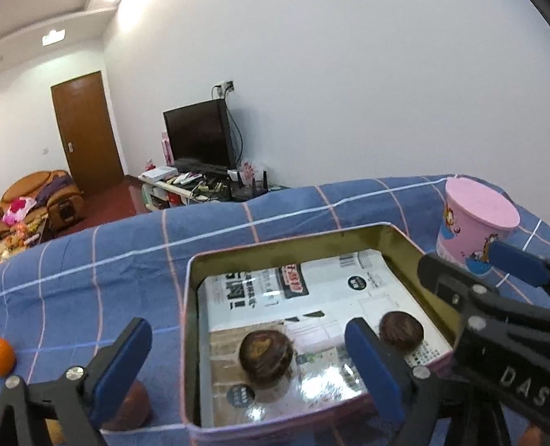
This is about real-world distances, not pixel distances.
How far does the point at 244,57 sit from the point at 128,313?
58.18 inches

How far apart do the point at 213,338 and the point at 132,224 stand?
156mm

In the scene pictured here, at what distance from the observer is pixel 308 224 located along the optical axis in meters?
0.262

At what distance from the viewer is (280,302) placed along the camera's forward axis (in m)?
0.214

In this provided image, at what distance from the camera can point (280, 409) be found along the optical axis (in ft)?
0.423

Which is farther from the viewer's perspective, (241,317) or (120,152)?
(120,152)

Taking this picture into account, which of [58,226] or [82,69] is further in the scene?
[82,69]

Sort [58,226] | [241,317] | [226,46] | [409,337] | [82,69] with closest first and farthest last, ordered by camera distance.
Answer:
[409,337]
[241,317]
[226,46]
[58,226]
[82,69]

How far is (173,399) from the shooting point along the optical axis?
5.27 inches

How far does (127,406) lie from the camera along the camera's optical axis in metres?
0.099

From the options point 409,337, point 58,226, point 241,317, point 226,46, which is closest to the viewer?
point 409,337

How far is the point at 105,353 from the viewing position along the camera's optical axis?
6.6cm

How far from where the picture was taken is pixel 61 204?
7.064 feet

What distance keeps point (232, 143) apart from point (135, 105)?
2034 millimetres

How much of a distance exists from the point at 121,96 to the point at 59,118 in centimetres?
114.0

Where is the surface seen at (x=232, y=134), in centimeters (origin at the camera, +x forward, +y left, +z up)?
(151.8, 26.0, 56.9)

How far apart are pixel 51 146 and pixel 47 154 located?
0.463ft

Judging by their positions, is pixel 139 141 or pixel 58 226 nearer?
pixel 58 226

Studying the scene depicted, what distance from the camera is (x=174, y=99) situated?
1869 mm

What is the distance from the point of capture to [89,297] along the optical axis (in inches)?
8.01

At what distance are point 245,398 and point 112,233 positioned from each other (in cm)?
21.9

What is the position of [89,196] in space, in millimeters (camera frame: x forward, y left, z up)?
(3265, 2958, 523)

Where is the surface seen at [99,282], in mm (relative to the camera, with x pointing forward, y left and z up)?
(210, 181, -58)
